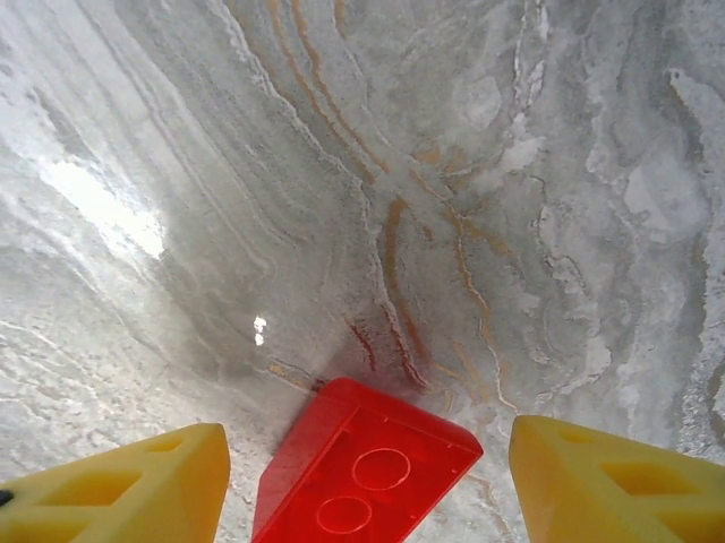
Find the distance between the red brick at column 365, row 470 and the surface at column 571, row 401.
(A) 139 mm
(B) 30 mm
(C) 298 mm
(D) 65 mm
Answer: D
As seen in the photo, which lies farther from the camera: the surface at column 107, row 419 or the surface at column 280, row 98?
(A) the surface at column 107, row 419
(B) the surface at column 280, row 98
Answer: A
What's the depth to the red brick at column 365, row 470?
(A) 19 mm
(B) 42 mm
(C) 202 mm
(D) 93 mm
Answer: D
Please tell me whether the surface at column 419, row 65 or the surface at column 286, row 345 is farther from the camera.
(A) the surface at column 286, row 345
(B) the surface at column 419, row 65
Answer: A
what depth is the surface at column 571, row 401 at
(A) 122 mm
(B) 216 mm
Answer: A
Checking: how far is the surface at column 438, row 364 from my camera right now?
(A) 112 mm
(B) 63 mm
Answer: A
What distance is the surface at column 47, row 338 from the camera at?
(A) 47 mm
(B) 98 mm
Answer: B
